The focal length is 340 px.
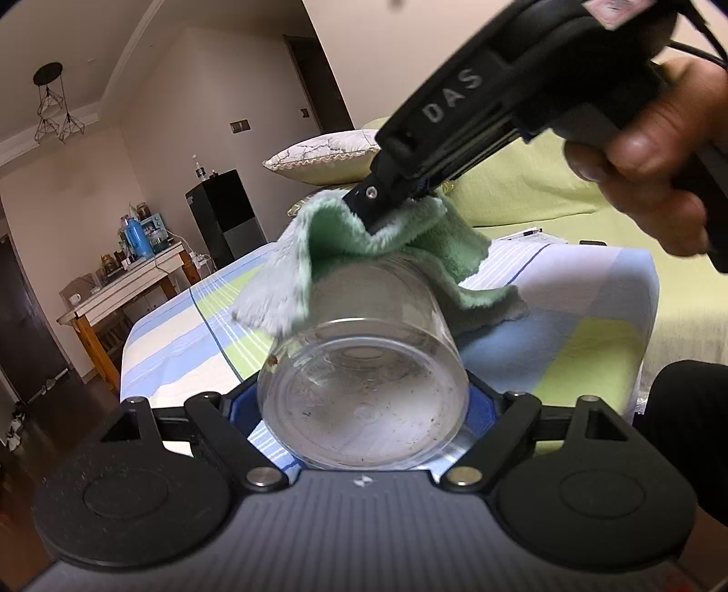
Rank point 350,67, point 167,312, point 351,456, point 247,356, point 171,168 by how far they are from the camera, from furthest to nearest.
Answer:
point 171,168 > point 350,67 > point 167,312 > point 247,356 > point 351,456

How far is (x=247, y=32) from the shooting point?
2132 mm

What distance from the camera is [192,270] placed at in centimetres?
229.7

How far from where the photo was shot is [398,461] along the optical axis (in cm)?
12.0

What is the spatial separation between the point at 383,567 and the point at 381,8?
172.3cm

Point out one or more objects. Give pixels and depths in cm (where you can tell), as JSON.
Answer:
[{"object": "pillow", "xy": [328, 152], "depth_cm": 88.1}, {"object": "wooden side table", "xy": [127, 283], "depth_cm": 187.9}, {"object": "green cloth", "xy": [387, 246]}, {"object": "black cabinet", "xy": [225, 213], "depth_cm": 215.8}, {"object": "green-covered sofa", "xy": [546, 191], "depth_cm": 100.6}, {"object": "jar", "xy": [364, 378], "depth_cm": 12.3}]

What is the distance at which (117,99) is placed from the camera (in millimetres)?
2307

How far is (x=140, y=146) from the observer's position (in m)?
2.735

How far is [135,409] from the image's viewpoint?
80 mm

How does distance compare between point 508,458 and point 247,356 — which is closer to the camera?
point 508,458

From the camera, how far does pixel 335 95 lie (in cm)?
270.8

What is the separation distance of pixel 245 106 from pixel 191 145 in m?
0.554

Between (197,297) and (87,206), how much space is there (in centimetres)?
348.1

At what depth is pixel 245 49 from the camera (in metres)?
2.158

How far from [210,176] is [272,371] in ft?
7.927

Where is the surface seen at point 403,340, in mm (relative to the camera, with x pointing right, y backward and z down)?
(13, -117, 15)

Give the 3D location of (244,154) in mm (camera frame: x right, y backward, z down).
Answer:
(-909, -2264, -1080)

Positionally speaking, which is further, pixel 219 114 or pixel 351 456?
pixel 219 114
